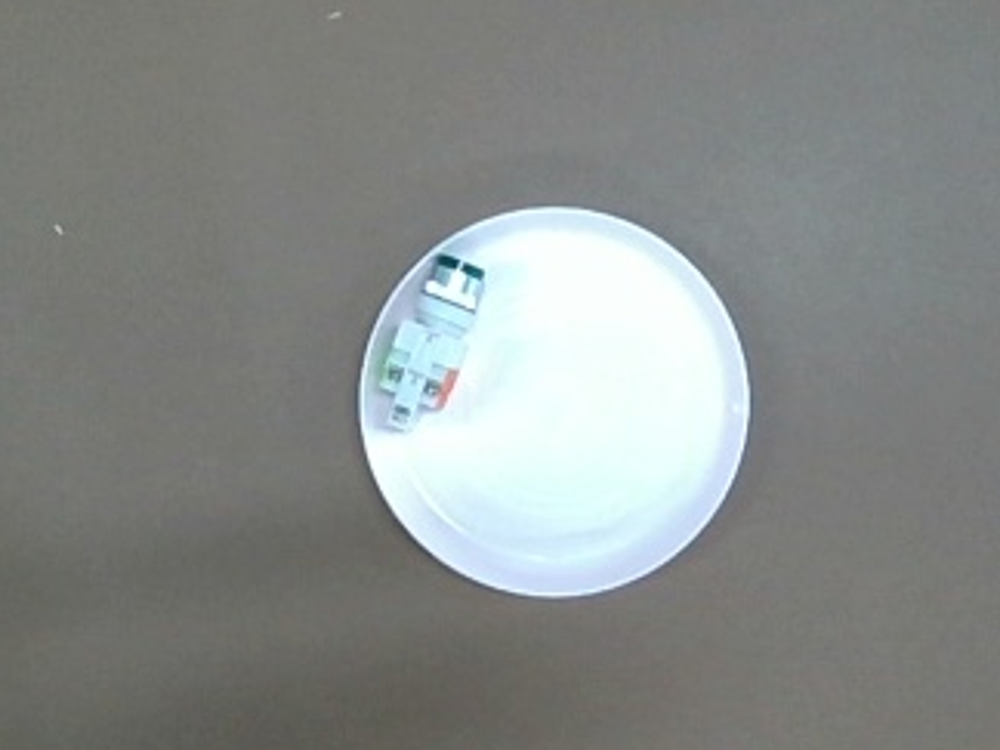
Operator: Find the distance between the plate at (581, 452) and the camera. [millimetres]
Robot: 584 millimetres
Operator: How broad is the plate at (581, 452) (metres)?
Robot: 0.184 metres
